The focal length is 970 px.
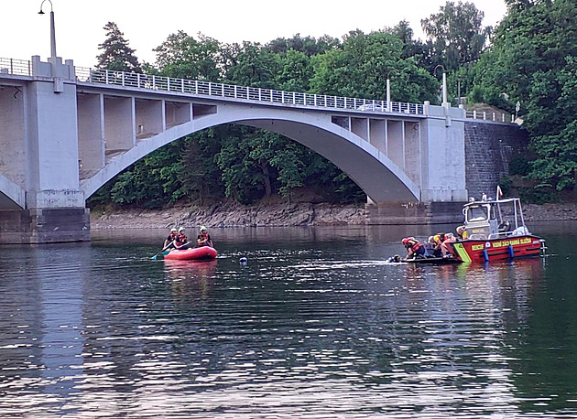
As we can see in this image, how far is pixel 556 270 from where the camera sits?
32.9 metres

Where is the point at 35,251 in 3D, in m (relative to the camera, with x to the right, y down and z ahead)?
(-12.19, 2.01, 46.75)

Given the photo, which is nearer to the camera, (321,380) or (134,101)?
(321,380)

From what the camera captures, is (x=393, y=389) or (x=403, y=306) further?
(x=403, y=306)

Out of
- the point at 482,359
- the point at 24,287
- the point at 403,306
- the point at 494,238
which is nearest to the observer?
the point at 482,359

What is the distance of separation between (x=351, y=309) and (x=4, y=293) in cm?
1133

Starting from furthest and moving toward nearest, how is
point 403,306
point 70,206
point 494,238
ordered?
point 70,206 → point 494,238 → point 403,306

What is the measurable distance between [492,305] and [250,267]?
15.3 metres

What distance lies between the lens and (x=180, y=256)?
4147 centimetres

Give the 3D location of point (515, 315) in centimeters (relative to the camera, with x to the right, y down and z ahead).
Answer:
(496, 232, 2127)

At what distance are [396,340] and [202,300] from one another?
8.75m

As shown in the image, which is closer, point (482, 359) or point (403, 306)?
point (482, 359)

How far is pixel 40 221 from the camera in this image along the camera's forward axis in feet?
167

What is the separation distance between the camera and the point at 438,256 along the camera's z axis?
36.4 metres

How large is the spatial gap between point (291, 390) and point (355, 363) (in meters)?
2.09

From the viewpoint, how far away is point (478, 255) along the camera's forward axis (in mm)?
36469

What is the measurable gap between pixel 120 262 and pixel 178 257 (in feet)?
8.19

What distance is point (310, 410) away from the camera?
42.4 feet

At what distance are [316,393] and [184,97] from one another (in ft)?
152

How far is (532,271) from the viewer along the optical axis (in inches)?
1288

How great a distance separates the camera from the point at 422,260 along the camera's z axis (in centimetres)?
3600

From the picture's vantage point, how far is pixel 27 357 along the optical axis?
17141mm

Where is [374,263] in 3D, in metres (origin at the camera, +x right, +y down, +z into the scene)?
(3.33, 2.09, 37.81)
